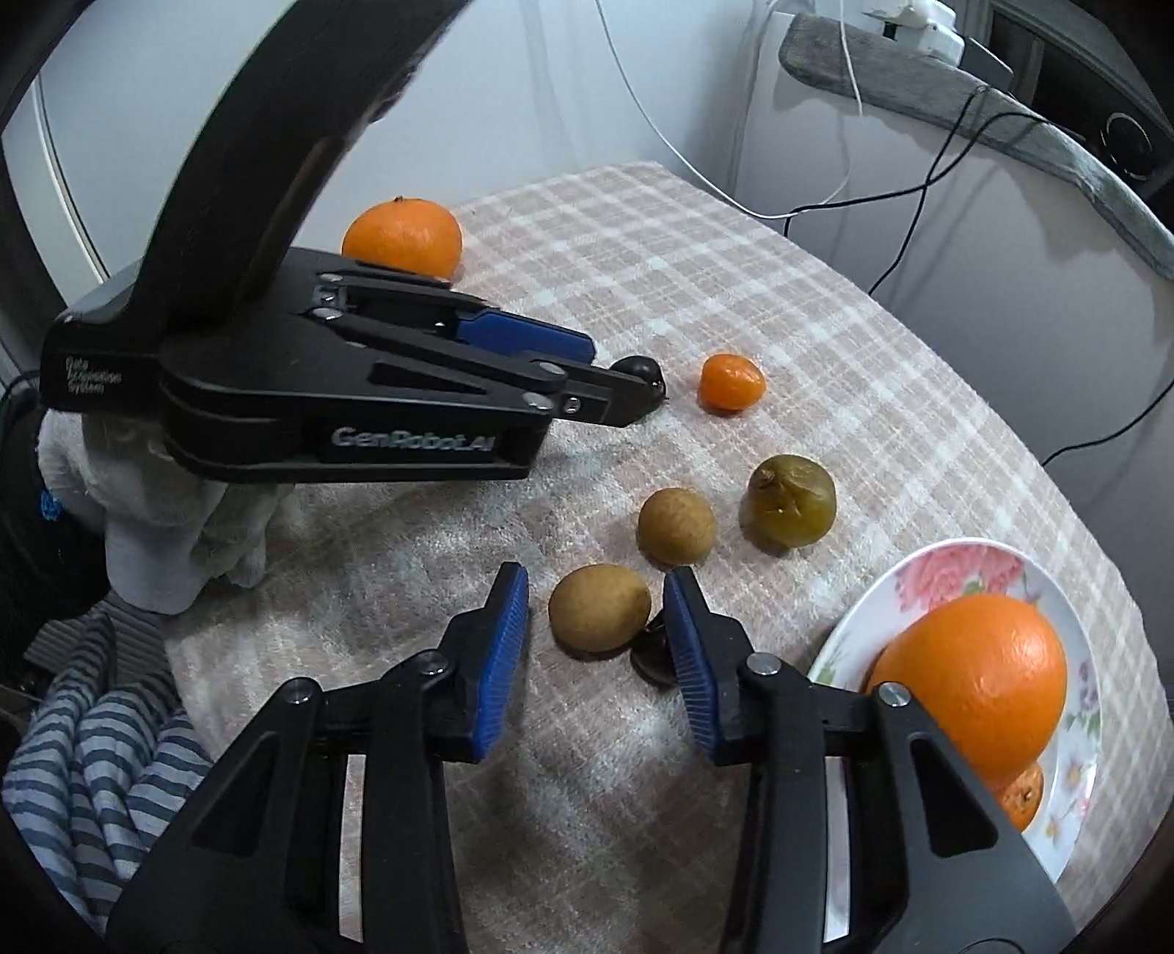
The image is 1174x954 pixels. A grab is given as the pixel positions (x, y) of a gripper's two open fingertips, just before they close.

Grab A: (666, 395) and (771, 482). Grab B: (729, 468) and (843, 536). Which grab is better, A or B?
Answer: B

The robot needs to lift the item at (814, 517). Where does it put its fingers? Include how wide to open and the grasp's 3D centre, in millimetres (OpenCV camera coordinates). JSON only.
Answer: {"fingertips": [[725, 466], [839, 561]], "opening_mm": 57, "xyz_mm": [71, 18, 156]}

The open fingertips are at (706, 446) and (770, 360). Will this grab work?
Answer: Yes

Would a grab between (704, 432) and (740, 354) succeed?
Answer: Yes

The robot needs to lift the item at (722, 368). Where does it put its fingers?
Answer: [[709, 346], [737, 443]]

